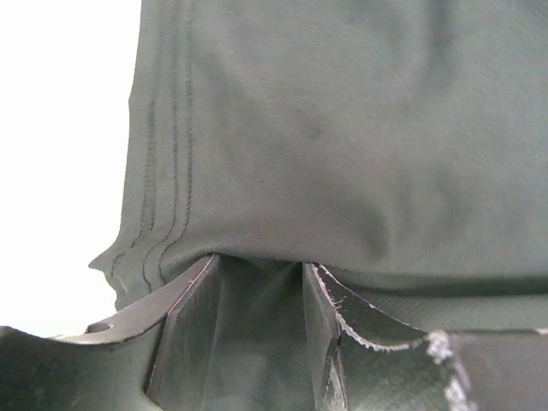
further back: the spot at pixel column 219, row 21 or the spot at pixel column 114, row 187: spot at pixel column 114, row 187
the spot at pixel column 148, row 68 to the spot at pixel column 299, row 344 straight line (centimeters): 13.8
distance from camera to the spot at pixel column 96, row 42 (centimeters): 14.9
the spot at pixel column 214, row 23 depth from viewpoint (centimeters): 13.6
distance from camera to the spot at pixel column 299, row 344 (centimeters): 15.0
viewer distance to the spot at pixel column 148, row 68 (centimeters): 14.1
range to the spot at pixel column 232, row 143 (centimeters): 13.9
